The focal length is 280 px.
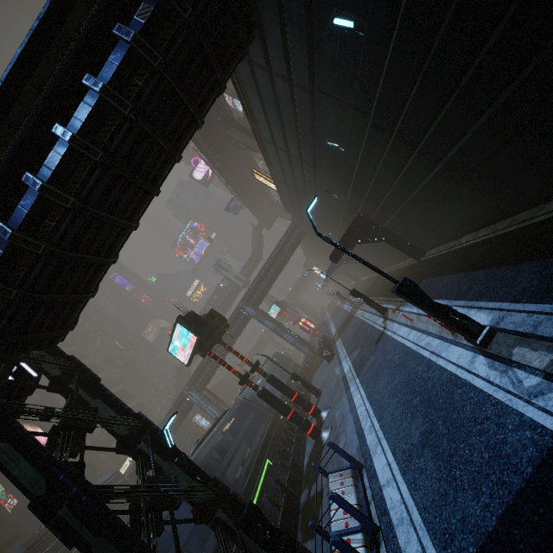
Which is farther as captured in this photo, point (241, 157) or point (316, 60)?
point (241, 157)

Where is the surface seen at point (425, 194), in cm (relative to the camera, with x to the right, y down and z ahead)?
(624, -342, 1157)

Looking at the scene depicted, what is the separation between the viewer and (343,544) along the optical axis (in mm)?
5215

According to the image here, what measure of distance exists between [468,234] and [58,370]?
665 inches

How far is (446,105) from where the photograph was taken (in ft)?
23.9

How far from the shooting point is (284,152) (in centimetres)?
1644

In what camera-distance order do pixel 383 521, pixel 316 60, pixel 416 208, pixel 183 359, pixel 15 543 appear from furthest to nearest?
pixel 15 543, pixel 183 359, pixel 416 208, pixel 316 60, pixel 383 521

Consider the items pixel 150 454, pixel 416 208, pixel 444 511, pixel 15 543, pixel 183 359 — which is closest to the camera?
pixel 444 511

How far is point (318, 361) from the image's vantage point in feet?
105

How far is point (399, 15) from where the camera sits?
5.96 m

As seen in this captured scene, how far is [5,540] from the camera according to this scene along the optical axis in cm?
3472

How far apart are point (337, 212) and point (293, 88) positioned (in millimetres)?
11907

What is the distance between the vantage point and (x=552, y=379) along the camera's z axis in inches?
186

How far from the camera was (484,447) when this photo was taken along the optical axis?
5.11 m

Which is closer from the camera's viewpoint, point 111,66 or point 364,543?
point 364,543

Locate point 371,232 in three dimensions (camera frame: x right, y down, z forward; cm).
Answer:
(612, -288, 1789)

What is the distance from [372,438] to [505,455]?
16.9ft

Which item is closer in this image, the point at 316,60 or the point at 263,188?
the point at 316,60

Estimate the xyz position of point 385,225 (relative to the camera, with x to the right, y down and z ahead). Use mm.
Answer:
(6869, -3231, 17375)

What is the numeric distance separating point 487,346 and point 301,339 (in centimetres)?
2963

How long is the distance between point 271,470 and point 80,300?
12.6 meters

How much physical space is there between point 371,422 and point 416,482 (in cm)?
387

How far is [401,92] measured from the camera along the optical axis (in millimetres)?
7664
